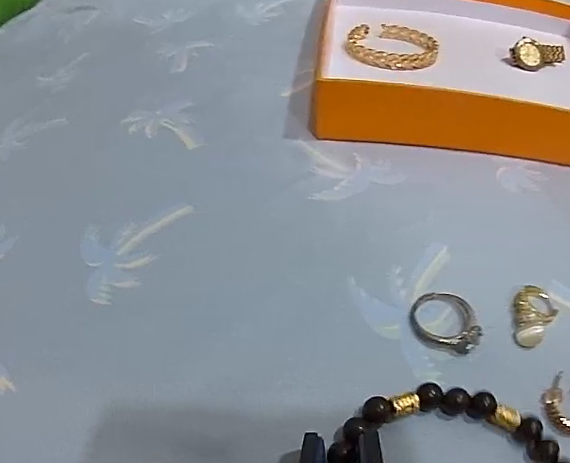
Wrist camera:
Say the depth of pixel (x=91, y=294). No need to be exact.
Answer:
Seen from the camera, pixel (x=91, y=294) lies at a depth of 165 millimetres.
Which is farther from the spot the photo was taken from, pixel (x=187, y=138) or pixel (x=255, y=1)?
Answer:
Between pixel (x=187, y=138) and pixel (x=255, y=1), the greater distance from the camera belongs to pixel (x=255, y=1).
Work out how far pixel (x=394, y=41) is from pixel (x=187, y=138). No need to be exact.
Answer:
The distance separating pixel (x=394, y=41) and pixel (x=187, y=138) is roughly 165 millimetres.
